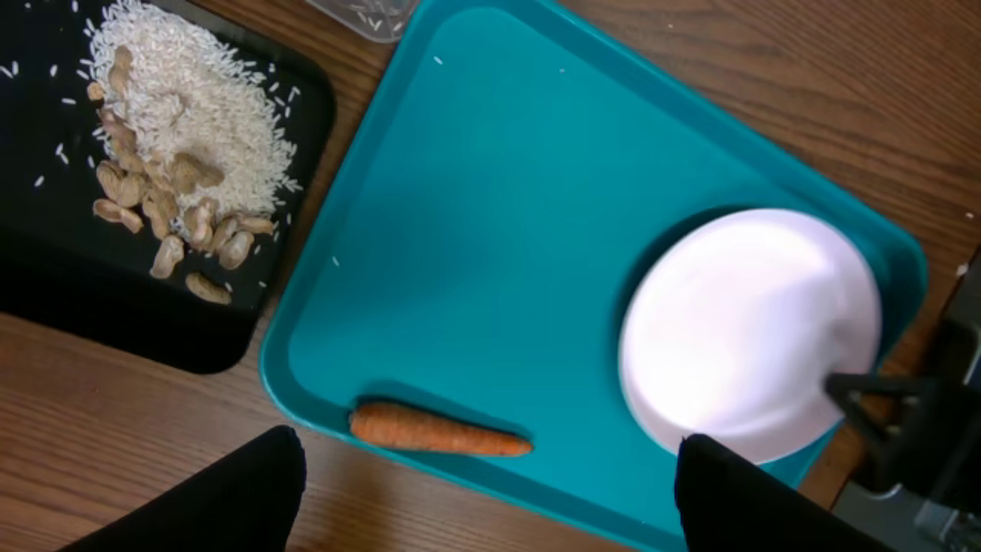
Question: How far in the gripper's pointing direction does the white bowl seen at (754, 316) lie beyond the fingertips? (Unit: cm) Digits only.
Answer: 24.2

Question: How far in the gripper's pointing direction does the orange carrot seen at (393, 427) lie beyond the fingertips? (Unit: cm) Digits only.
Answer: 17.9

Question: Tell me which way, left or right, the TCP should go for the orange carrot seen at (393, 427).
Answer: left

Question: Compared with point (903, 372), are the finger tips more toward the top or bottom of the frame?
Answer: bottom

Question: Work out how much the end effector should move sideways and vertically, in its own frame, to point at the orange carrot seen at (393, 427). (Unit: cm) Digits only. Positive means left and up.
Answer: (6.4, -16.0)

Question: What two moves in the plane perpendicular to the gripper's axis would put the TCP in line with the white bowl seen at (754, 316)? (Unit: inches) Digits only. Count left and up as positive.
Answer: (-7.6, -4.4)

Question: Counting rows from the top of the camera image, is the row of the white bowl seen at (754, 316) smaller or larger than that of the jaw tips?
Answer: smaller

